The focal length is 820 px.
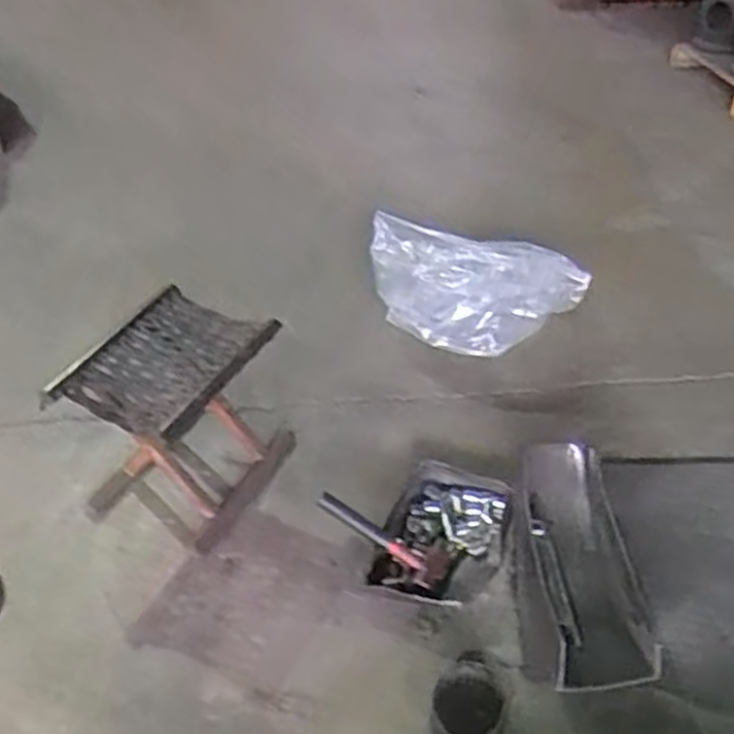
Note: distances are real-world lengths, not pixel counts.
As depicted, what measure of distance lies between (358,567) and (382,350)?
0.64 metres

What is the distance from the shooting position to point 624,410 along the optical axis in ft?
5.50

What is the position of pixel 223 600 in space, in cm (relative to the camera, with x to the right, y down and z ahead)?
(-23.5, 38.7, 137.8)

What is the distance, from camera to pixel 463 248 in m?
1.83

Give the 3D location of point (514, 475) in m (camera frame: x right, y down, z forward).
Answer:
(0.270, 0.198, 1.484)

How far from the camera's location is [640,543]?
55.93 inches

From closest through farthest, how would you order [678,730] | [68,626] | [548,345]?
[678,730] → [68,626] → [548,345]

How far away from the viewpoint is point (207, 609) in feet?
4.49

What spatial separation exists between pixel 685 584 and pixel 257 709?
2.376 feet

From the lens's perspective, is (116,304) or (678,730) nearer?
(678,730)

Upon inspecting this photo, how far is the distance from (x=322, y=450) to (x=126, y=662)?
0.53 m

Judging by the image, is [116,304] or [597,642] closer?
[597,642]

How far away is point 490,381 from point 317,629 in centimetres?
72.8

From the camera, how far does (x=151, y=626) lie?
4.433 ft

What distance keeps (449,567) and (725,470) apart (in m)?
0.60

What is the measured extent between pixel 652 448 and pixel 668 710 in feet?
1.84

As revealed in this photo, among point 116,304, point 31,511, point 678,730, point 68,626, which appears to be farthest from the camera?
point 116,304

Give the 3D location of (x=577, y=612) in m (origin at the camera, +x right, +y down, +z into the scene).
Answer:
(0.341, 0.398, 1.306)

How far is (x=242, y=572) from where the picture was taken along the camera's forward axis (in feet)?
4.67

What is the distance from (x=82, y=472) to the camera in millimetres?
1615

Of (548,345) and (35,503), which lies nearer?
(35,503)

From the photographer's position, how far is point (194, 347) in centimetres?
143.3

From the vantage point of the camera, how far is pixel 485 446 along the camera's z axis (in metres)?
1.59
